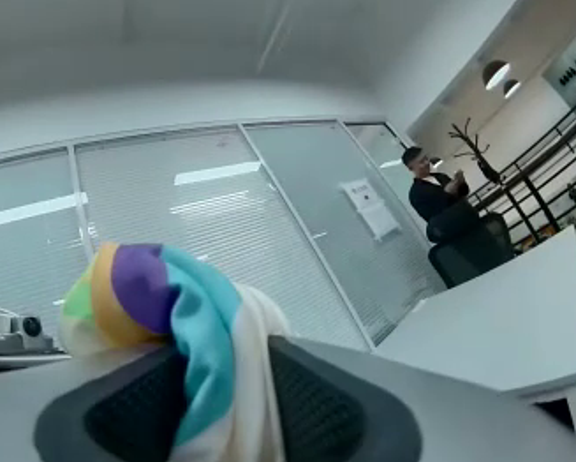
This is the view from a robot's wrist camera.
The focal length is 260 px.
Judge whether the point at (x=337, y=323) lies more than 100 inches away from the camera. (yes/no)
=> No.
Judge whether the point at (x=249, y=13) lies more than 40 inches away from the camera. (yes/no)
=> Yes.
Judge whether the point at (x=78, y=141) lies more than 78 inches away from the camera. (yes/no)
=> No.
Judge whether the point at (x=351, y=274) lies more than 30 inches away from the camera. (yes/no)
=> Yes.
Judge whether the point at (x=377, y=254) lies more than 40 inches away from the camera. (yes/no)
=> Yes.
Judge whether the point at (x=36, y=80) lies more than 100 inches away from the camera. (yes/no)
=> No.
